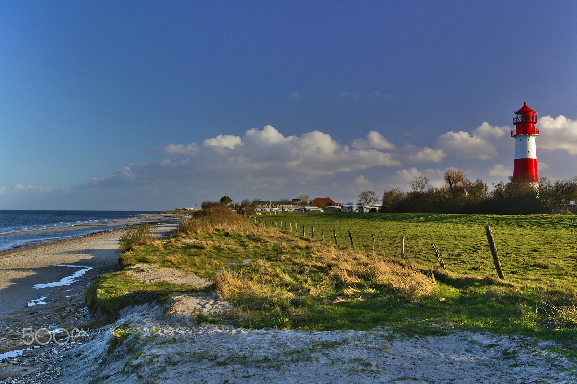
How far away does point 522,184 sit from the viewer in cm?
4688

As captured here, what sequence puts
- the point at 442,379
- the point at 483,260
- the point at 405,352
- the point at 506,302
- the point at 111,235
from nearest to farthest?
the point at 442,379, the point at 405,352, the point at 506,302, the point at 483,260, the point at 111,235

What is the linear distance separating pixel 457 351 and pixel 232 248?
18.4 meters

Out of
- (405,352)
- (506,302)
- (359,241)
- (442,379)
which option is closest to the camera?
(442,379)

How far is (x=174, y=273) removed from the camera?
12945mm

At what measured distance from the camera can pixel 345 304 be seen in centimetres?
823

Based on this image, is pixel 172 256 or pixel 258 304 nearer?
pixel 258 304

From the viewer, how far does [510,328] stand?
574 cm

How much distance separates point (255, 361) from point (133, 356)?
7.31 feet

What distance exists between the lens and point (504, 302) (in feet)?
24.6

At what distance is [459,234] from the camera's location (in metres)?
27.6

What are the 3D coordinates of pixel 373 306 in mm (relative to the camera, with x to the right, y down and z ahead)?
(2105, 2847, 7906)

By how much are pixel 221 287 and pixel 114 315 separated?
2.99m

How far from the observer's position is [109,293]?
973 cm

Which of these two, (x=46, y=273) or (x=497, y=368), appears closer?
(x=497, y=368)

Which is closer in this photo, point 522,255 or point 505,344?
point 505,344

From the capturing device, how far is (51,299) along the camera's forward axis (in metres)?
11.2

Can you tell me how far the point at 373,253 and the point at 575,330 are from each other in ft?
40.7

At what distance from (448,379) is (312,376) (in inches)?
70.1

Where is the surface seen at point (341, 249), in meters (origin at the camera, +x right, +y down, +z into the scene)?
(3.31, 3.56, 19.86)

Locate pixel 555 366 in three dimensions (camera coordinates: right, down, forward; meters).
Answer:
(3.57, 2.33, 4.25)

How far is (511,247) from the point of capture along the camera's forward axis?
19656 mm

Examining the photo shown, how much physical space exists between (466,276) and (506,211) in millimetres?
45596
